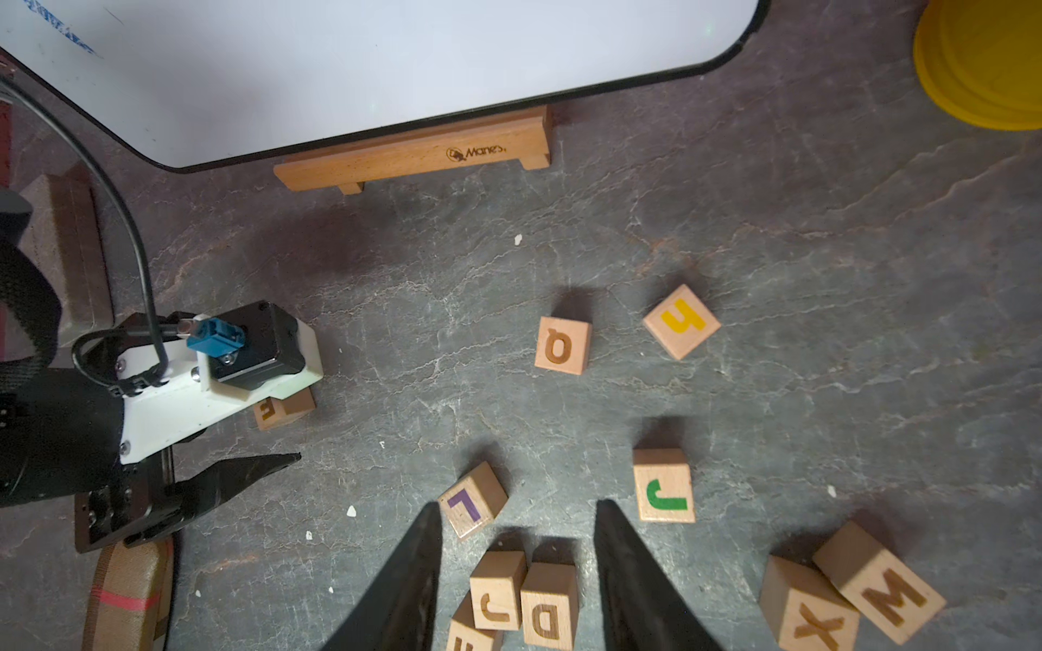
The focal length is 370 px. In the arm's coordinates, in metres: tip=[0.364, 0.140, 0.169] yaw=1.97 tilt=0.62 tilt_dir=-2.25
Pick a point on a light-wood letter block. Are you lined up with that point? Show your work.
Light-wood letter block: at (866, 573)
Spot straight below the gripper: (591, 419)
Gap right in the image ≈ 0.133 m
Gap up in the image ≈ -0.056 m
Image right, in the arm's axes = (cos(yaw), sin(yaw)) = (cos(1.97), sin(1.97)) = (-0.389, 0.921)
Image up, in the arm's axes = (-sin(yaw), cos(yaw)) = (-0.921, -0.389)
Move = gap right × image right + gap up × image up = 0.133 × (-0.389, 0.921) + (-0.056) × (-0.921, -0.389) = (0.000, 0.144) m
New position = tip + move = (0.364, 0.140) + (0.000, 0.144) = (0.364, 0.284) m
Length of the move = √(0.000² + 0.144²) = 0.144 m
Lined up (within 0.02 m)? 0.144 ≥ 0.02, so no
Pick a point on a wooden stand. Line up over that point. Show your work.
Wooden stand: at (504, 136)
Spot straight below the gripper: (591, 419)
Gap right in the image ≈ -0.040 m
Gap up in the image ≈ 0.155 m
Image right, in the arm's axes = (cos(yaw), sin(yaw)) = (cos(1.97), sin(1.97)) = (-0.389, 0.921)
Image up, in the arm's axes = (-sin(yaw), cos(yaw)) = (-0.921, -0.389)
Move = gap right × image right + gap up × image up = -0.040 × (-0.389, 0.921) + 0.155 × (-0.921, -0.389) = (-0.127, -0.097) m
New position = tip + move = (0.364, 0.140) + (-0.127, -0.097) = (0.237, 0.043) m
Length of the move = √((-0.127)² + (-0.097)²) = 0.160 m
Lined up to begin with (within 0.02 m)? 0.160 ≥ 0.02, so no
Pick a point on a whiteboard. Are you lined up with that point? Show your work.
Whiteboard: at (215, 84)
Spot straight below the gripper: (591, 419)
Gap right in the image ≈ -0.212 m
Gap up in the image ≈ 0.190 m
Image right, in the arm's axes = (cos(yaw), sin(yaw)) = (cos(1.97), sin(1.97)) = (-0.389, 0.921)
Image up, in the arm's axes = (-sin(yaw), cos(yaw)) = (-0.921, -0.389)
Move = gap right × image right + gap up × image up = -0.212 × (-0.389, 0.921) + 0.190 × (-0.921, -0.389) = (-0.093, -0.269) m
New position = tip + move = (0.364, 0.140) + (-0.093, -0.269) = (0.271, -0.129) m
Length of the move = √((-0.093)² + (-0.269)²) = 0.285 m
Lined up (within 0.02 m)? 0.285 ≥ 0.02, so no
